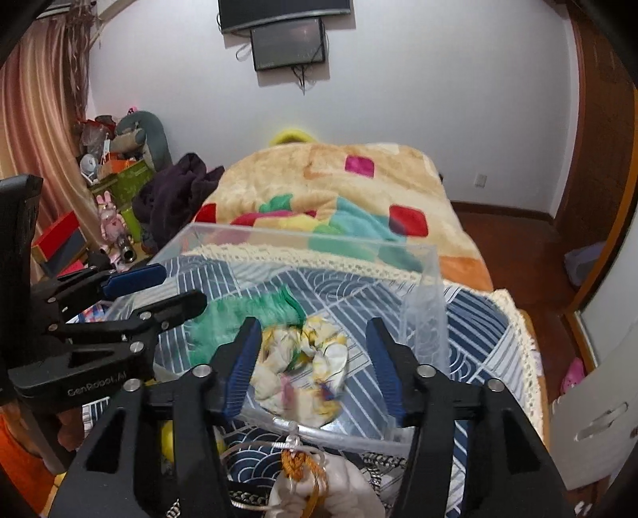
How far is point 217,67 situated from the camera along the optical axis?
3.451 feet

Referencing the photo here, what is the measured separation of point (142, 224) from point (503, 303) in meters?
1.067

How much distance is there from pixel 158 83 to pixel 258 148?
0.917 metres

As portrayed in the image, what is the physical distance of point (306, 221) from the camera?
37.0 cm

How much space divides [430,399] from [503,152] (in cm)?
184.1

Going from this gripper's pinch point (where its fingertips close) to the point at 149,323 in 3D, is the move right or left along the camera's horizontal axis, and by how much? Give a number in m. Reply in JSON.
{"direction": "left", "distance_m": 0.086}

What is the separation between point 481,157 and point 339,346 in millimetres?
1694

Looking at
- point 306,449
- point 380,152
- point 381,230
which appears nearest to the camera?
point 306,449

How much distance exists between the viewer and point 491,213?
145.4 centimetres

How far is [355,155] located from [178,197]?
54.0cm

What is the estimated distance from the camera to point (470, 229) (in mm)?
1327

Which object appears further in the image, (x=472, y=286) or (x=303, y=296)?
(x=472, y=286)

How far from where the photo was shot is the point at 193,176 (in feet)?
2.199

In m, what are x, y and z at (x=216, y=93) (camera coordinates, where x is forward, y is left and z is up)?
(1.167, 0.587, 1.059)

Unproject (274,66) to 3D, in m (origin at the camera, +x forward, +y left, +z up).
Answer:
(1.002, 0.204, 1.072)

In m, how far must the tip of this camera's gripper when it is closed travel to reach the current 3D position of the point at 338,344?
0.067

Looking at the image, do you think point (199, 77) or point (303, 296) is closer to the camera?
point (303, 296)

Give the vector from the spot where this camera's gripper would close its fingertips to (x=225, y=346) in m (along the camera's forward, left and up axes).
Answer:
(-0.036, 0.037, 0.003)

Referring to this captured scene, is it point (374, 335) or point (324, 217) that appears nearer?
point (374, 335)

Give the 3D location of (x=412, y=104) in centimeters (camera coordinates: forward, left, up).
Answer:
(111.1, -57.6, 92.2)

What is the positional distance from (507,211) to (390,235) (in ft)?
5.591

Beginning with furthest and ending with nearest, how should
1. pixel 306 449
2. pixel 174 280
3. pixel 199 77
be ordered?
pixel 199 77
pixel 174 280
pixel 306 449

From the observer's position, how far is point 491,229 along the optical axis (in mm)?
1322

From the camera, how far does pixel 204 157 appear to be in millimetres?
1474

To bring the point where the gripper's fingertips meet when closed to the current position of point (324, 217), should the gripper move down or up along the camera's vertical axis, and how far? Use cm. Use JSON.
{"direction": "up", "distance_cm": 12.4}

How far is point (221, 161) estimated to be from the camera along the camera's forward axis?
4.903 feet

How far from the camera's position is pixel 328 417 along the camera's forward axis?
0.497 feet
